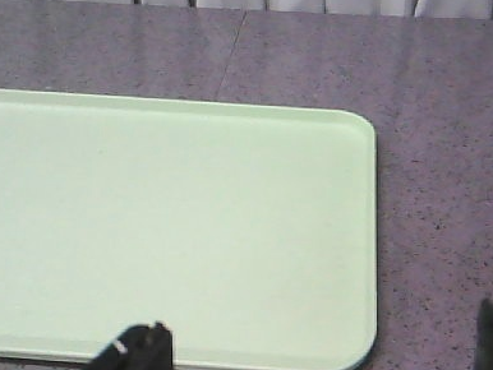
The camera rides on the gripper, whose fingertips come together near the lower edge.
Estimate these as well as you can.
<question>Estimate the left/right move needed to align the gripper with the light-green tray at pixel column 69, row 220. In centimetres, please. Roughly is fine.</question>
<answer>Around 17 centimetres to the left.</answer>
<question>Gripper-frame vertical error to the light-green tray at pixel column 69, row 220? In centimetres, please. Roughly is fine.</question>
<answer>It's 10 centimetres down in the gripper's frame.</answer>
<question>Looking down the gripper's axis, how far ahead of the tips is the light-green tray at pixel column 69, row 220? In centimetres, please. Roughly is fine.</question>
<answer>30 centimetres.</answer>
